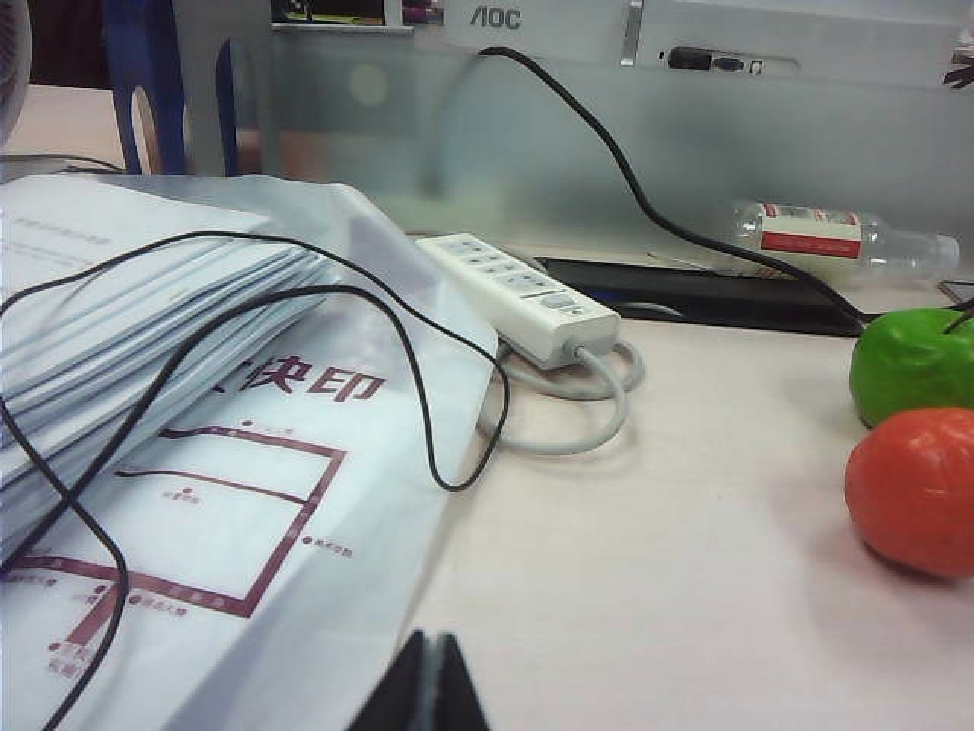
What's the forward offset of the power strip at (518,294) from the fingertips along the tool axis? Use a full sentence.
The axial distance from the jaws to the power strip at (518,294) is 36.6 centimeters.
Check: the apple at (915,361) lies to the left of the end effector?
no
What is the depth gap between the gripper fingertips and the apple at (915,361), along the approach direction only? Use a full sentence.
Measured along the approach axis, the fingertips are short of the apple at (915,361) by 27.3 centimeters.
teleop check: sideways distance from claw to the power strip at (518,294)? Use a full sentence.
For the fingers to line up with the power strip at (518,294), the hand should shift 1.8 centimeters right.
